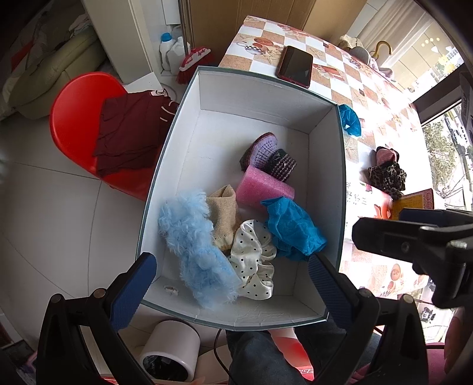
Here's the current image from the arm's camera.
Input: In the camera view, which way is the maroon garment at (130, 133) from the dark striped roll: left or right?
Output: Left
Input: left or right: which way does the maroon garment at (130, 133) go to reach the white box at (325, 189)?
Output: Right
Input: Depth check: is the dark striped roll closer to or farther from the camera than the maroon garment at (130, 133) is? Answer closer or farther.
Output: Closer
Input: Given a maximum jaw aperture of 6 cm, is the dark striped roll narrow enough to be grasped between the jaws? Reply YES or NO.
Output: YES
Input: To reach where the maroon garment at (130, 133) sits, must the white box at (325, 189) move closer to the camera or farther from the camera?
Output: Farther
